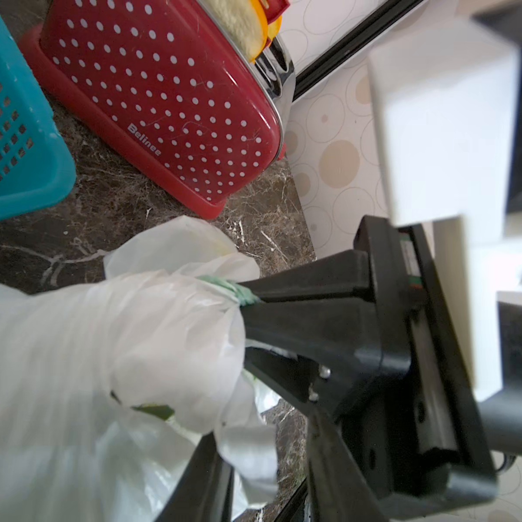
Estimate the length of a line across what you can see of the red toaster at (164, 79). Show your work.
Real span ≈ 18.2 cm
Opposite edges: (110, 144), (215, 20)
Apparent span = sqrt((215 - 110)^2 + (144 - 20)^2) = 162 px
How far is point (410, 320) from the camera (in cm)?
10.3
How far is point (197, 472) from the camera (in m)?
0.068
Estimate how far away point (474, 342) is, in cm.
7.7
